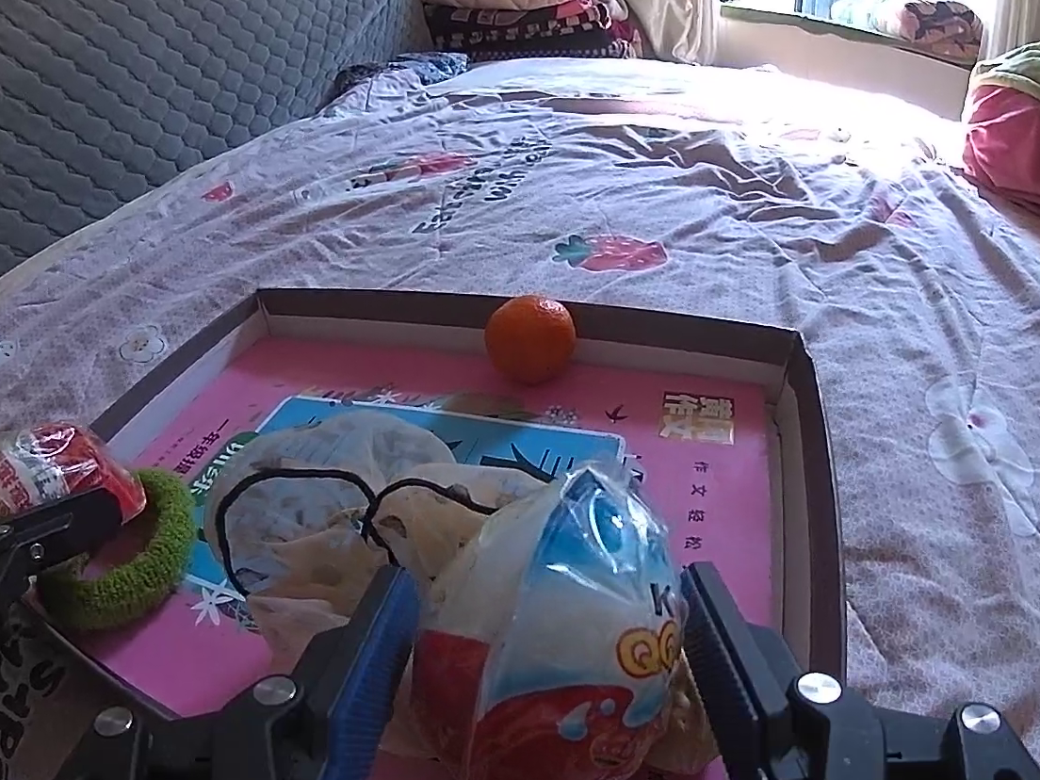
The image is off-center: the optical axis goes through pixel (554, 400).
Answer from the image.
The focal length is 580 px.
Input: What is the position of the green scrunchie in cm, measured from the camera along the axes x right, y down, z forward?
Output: (-14.8, 4.9, 15.6)
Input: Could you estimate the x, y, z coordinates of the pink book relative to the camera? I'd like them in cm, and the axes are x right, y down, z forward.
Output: (5.2, 2.9, 19.7)
